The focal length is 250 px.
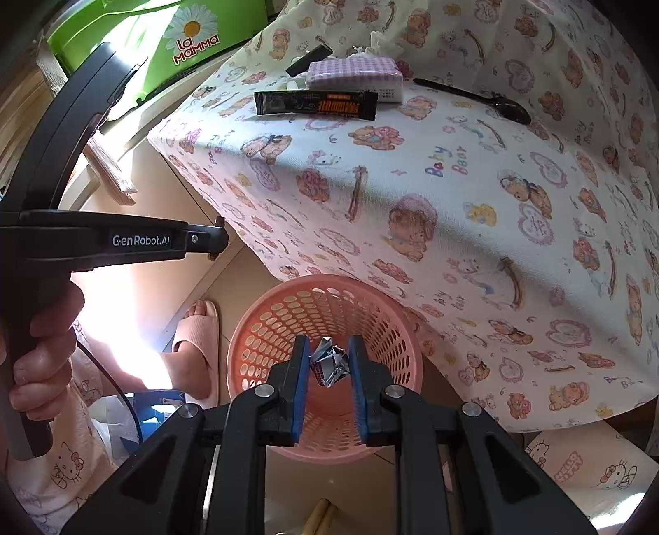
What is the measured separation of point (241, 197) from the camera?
0.758 feet

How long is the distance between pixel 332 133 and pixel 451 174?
0.080 m

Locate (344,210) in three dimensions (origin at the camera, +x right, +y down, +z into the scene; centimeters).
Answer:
(0.9, -3.8, 13.9)

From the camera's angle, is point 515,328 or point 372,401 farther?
point 515,328

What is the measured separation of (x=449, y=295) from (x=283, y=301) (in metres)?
0.248

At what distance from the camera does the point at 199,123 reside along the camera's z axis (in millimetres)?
192

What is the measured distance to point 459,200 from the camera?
110 mm

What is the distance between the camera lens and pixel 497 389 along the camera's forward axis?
0.213m

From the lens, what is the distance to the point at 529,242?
95 millimetres

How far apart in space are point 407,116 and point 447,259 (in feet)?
0.369

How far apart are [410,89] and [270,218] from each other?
0.184 m

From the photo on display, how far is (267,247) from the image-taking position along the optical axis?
1.195 feet

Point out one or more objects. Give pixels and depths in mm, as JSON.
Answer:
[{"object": "crumpled foil wrapper", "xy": [330, 364], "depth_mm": 120}, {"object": "spoon", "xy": [480, 99], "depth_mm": 158}, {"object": "black sachet", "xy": [316, 105], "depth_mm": 154}, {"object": "checked packet", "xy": [355, 75], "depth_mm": 141}]

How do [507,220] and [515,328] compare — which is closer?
[507,220]

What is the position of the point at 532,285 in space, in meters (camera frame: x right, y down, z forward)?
(0.096, 0.004, 0.091)

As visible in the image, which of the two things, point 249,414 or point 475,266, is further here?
point 475,266

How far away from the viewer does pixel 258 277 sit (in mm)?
600

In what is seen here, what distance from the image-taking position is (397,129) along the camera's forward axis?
5.61 inches
